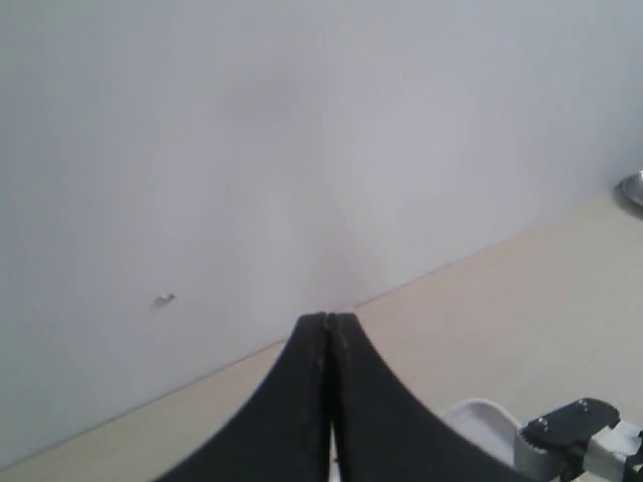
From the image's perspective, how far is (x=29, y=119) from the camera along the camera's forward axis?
0.415m

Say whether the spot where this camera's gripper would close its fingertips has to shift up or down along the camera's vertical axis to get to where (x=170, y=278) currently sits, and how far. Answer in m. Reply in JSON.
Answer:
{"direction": "down", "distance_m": 0.034}

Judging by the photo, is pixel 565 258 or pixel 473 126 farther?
pixel 565 258

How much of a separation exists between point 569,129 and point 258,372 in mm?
595

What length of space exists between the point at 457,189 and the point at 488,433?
335 millimetres

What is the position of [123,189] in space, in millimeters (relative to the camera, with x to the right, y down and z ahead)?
(-189, -28, 476)

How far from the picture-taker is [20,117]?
41.1 cm

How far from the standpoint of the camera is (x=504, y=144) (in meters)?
0.721

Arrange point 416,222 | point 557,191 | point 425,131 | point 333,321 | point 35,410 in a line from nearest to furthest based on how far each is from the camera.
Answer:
point 333,321 → point 35,410 → point 425,131 → point 416,222 → point 557,191

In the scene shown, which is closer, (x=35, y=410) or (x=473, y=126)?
(x=35, y=410)

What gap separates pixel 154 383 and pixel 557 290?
0.530m

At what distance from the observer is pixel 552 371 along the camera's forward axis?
0.551m

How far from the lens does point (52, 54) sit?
1.320 ft

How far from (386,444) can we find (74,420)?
586 millimetres

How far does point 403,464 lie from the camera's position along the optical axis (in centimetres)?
6.1

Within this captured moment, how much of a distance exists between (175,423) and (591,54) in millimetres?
752

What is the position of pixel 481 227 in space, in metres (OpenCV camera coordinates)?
(0.250, 0.014, 0.767)

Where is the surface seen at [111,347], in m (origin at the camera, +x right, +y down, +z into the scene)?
(-0.224, 0.139, 0.536)

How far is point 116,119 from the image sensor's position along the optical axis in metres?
0.447

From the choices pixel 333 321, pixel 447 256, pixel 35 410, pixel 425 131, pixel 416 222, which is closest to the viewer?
pixel 333 321

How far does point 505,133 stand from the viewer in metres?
0.711

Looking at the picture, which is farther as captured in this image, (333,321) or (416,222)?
(416,222)

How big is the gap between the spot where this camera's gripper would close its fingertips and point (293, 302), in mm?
525

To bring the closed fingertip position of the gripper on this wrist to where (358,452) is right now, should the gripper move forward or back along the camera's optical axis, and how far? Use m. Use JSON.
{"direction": "back", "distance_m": 0.056}

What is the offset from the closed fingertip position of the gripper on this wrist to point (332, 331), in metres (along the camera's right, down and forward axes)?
(0.001, -0.008, -0.016)

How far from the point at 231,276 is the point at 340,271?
0.499 ft

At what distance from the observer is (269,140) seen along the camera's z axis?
52.9cm
